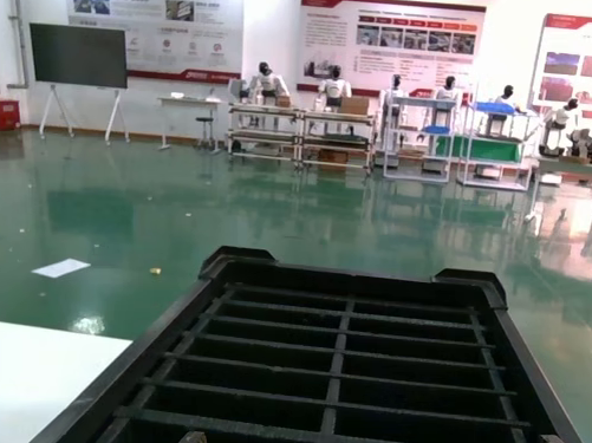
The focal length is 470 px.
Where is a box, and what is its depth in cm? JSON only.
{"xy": [4, 115], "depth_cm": 629.9}
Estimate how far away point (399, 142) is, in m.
6.276
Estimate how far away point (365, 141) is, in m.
6.157
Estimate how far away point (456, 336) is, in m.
0.479
